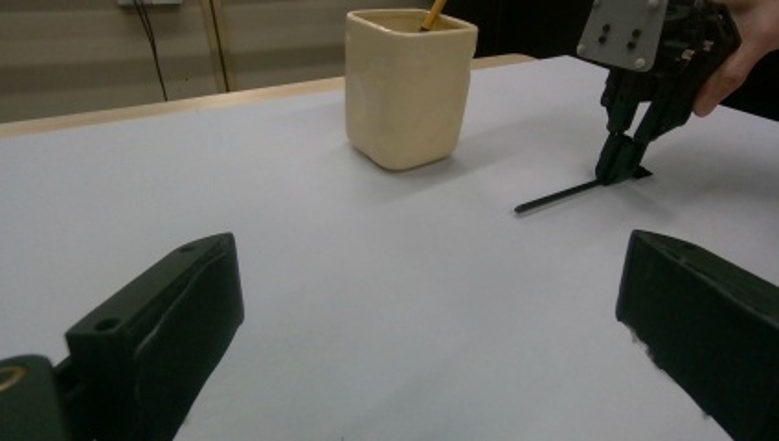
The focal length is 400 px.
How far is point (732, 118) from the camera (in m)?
0.488
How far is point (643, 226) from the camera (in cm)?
29.8
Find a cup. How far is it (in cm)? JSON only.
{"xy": [406, 63], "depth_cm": 27.4}
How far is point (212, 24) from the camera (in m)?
1.287
